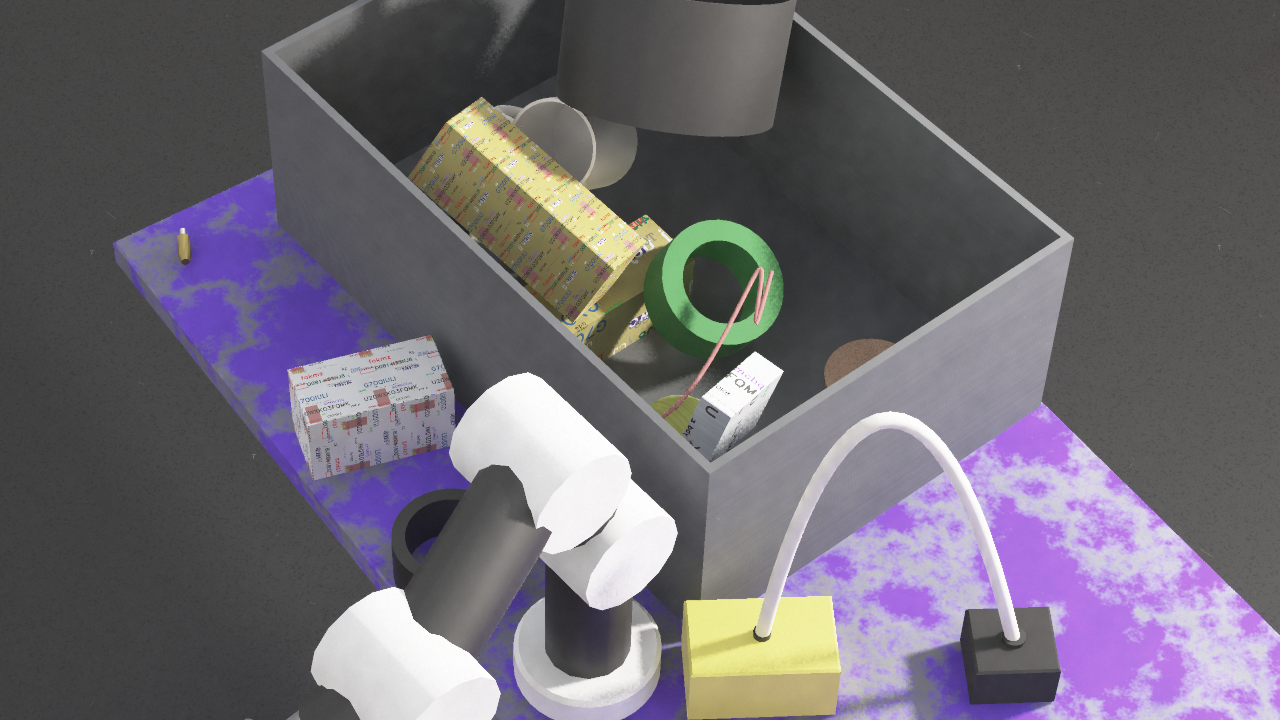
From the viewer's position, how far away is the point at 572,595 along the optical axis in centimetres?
232.3

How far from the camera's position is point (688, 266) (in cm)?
266.0

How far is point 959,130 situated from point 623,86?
1.364 m

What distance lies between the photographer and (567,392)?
2.444 meters

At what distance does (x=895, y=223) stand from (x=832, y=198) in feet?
0.286

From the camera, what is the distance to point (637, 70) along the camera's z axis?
8.271 ft

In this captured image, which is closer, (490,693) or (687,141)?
(490,693)

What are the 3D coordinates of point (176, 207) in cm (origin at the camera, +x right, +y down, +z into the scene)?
(-57.5, -18.9, 370.1)

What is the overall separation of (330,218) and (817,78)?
452 mm

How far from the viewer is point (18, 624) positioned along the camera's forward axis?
3288 mm

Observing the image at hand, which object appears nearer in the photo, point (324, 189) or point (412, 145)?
point (324, 189)

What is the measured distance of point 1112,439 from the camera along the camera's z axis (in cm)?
350.0

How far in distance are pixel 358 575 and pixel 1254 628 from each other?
1184mm

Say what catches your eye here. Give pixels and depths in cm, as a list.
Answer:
- box [526,209]: 255.0 cm

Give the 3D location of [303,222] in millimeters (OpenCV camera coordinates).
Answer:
(-306, -125, 2717)

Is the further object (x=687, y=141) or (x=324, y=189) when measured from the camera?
(x=687, y=141)

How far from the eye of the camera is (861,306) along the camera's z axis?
271.7 cm

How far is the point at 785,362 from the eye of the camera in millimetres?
2671
